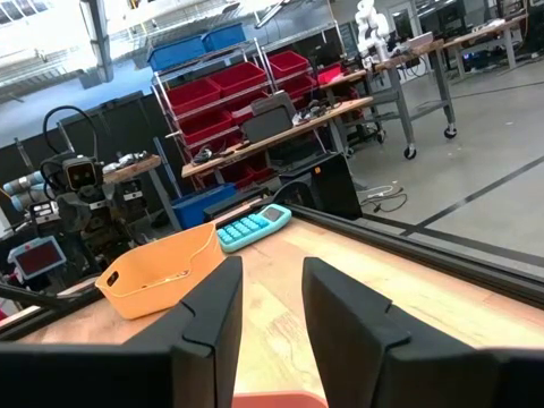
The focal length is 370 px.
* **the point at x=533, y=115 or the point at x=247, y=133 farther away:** The point at x=533, y=115
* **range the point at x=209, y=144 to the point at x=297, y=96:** 1.3 m
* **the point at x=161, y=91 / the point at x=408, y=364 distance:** 3.9 m
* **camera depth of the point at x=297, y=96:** 4.2 m
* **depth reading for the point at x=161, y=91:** 3.6 m
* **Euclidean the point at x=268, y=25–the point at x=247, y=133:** 2.3 m
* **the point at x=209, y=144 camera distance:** 3.6 m
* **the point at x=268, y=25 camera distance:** 4.8 m
